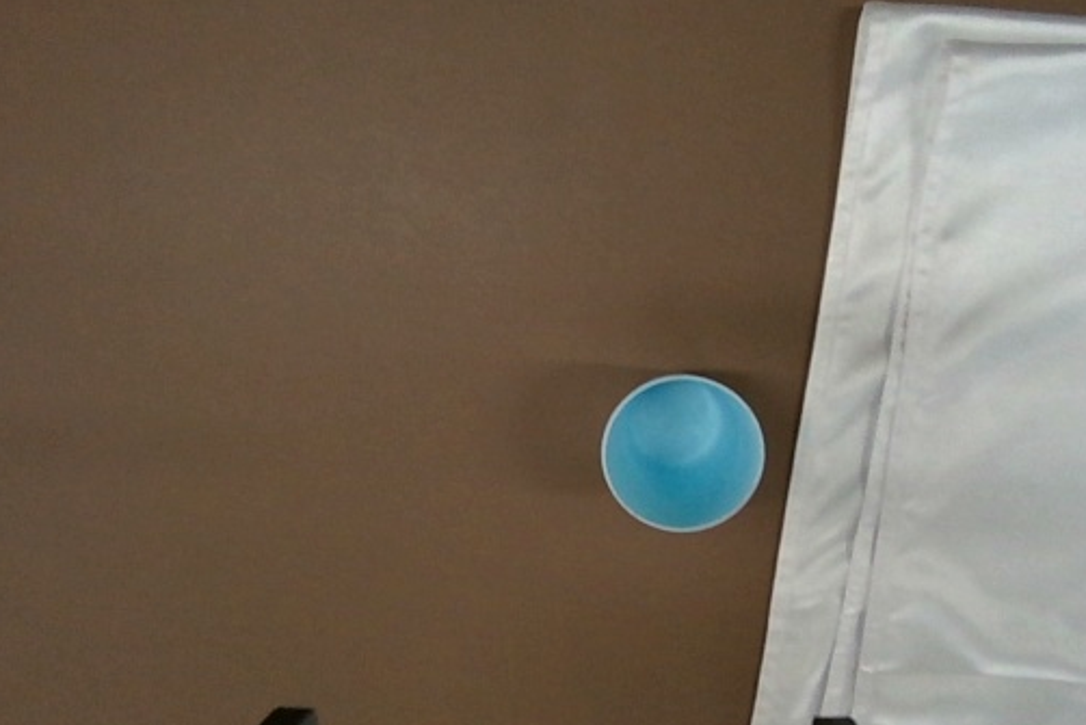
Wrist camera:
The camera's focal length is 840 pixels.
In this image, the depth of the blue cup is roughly 475 mm.
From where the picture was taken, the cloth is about 489 mm away.
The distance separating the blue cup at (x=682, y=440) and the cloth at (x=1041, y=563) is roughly 224 mm.
